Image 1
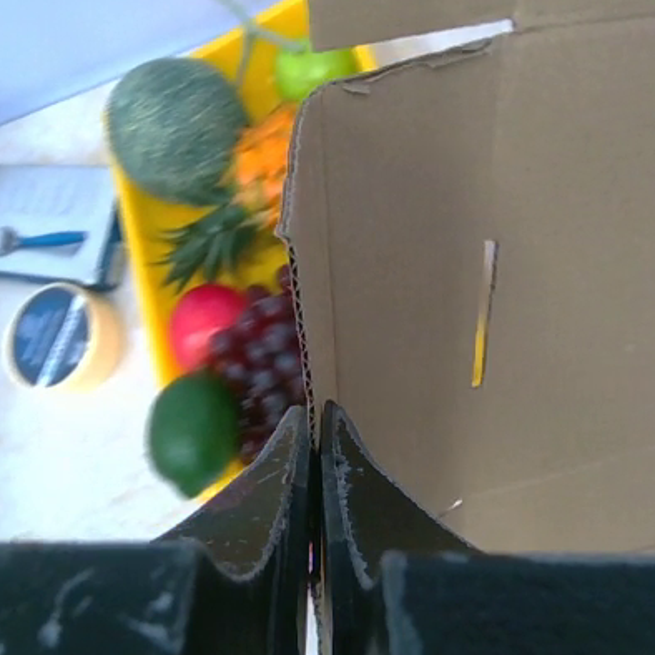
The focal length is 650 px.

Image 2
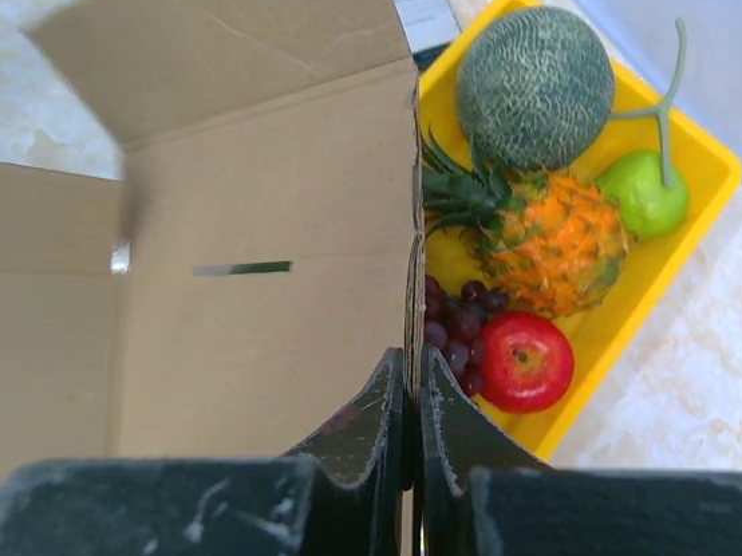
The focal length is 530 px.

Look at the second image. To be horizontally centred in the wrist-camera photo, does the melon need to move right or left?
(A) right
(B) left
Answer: B
